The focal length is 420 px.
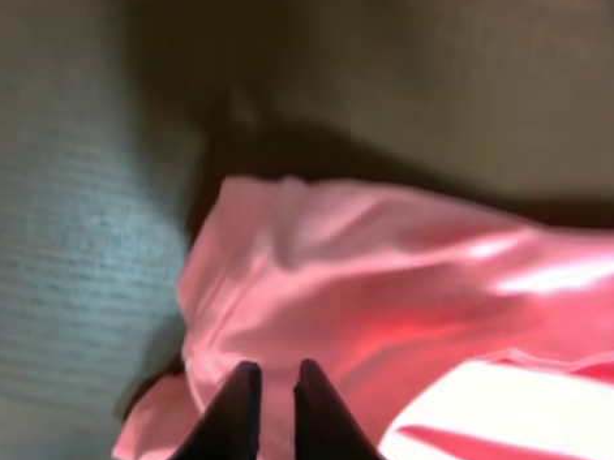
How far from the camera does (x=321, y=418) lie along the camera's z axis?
66 millimetres

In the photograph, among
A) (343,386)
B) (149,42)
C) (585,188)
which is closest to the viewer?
(149,42)

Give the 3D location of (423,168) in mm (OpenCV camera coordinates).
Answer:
(40, -22, 153)

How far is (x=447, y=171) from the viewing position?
15.5cm

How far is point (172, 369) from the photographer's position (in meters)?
0.158

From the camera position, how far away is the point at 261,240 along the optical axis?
12.9 cm

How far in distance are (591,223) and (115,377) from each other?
0.196 m

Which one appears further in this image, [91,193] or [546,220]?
[546,220]

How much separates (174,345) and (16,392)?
0.199 feet

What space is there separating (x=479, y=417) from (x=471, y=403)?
1.1 centimetres

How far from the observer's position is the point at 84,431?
0.519 ft

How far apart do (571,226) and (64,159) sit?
7.40 inches

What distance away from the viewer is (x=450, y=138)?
5.96 inches

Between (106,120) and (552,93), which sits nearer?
(106,120)

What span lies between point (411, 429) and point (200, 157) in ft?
0.432

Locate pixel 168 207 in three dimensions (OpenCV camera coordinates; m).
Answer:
(-0.046, -0.007, 0.137)

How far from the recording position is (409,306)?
149 mm

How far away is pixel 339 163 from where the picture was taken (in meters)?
0.145

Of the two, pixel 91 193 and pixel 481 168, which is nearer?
pixel 91 193

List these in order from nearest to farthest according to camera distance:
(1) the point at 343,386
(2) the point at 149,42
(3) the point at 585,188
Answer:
(2) the point at 149,42 < (1) the point at 343,386 < (3) the point at 585,188

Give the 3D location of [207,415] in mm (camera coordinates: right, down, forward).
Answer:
(-16, 30, 66)

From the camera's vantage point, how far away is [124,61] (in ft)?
0.390

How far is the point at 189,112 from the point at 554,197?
0.456 ft
